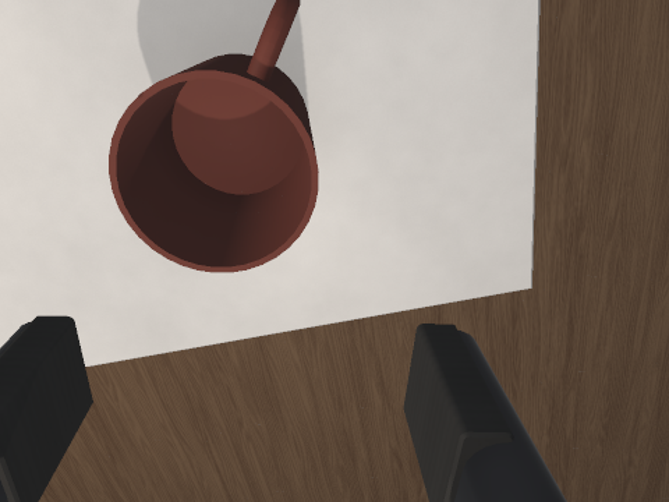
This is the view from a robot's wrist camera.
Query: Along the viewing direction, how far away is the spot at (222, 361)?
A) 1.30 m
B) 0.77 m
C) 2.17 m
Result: A) 1.30 m
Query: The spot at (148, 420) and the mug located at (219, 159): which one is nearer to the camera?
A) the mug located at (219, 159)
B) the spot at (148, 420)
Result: A) the mug located at (219, 159)
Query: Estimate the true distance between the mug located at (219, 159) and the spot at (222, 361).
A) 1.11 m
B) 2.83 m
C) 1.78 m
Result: A) 1.11 m
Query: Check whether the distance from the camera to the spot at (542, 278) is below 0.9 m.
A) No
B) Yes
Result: A) No
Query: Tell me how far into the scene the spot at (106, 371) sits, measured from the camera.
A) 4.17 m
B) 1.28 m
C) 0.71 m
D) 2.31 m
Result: B) 1.28 m
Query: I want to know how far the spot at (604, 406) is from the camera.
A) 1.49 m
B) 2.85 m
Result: A) 1.49 m
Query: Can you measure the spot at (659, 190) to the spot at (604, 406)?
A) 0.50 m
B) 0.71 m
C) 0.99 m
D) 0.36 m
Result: B) 0.71 m
